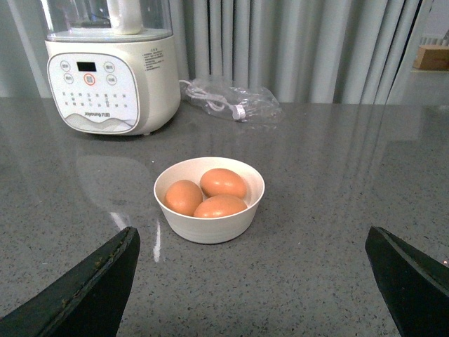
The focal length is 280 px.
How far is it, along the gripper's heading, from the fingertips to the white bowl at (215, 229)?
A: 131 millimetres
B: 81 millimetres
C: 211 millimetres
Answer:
A
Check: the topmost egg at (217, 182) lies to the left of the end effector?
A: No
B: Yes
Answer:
B
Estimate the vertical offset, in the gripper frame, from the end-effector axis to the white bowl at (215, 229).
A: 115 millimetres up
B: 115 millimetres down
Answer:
B
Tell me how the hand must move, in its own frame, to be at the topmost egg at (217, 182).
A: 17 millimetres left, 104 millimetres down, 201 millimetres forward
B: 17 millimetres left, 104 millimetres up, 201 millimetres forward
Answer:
A
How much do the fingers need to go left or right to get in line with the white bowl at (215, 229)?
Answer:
17 millimetres left
